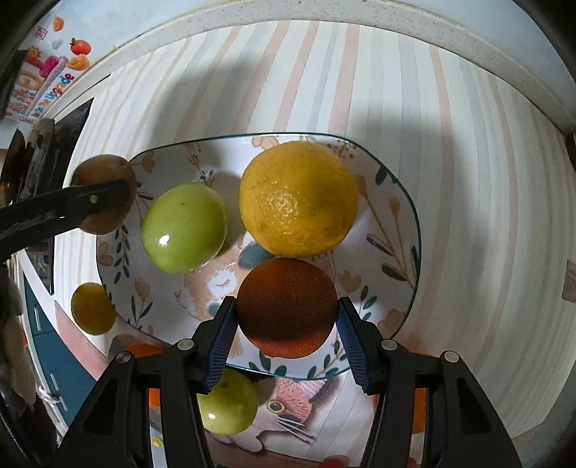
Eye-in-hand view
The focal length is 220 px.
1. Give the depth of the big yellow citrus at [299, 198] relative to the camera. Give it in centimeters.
9.2 cm
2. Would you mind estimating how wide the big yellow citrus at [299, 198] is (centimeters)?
5.6 cm
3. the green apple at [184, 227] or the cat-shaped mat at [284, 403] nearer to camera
the green apple
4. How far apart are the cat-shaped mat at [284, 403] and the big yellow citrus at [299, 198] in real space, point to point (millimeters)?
169 mm
